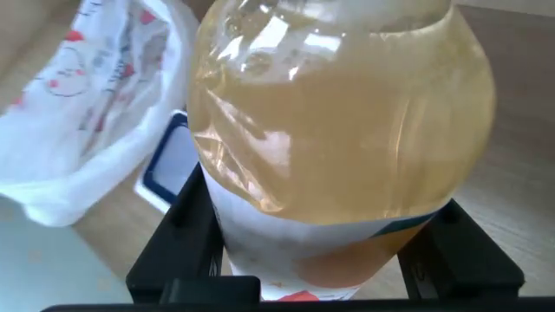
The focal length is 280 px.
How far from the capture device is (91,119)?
0.42 m

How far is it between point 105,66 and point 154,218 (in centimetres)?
25.9

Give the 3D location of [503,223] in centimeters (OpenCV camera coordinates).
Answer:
(19.3, 5.9, 24.0)

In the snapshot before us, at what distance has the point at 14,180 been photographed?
34.8 cm

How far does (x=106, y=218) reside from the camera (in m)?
0.37

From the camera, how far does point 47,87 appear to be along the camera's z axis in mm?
385

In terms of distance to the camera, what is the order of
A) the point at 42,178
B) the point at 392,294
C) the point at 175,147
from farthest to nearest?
the point at 42,178 → the point at 175,147 → the point at 392,294

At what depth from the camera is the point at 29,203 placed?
1.074 ft

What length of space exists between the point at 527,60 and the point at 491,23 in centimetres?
5.4

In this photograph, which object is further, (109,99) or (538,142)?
(109,99)

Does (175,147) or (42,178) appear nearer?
(175,147)

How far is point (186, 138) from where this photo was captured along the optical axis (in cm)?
30.0

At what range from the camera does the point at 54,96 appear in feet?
1.27

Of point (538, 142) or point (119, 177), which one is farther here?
point (119, 177)

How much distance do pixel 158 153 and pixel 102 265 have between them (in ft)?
0.56

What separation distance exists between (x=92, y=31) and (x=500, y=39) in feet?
1.76

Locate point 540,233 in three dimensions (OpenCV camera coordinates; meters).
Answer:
(0.215, 0.065, 0.229)

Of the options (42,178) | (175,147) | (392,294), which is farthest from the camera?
(42,178)

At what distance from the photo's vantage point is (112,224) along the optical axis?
367 mm

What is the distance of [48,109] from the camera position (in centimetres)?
38.2

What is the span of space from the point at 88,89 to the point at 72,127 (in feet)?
0.20

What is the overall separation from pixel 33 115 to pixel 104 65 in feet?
0.40

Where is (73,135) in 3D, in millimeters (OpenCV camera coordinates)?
(-293, -27, 404)
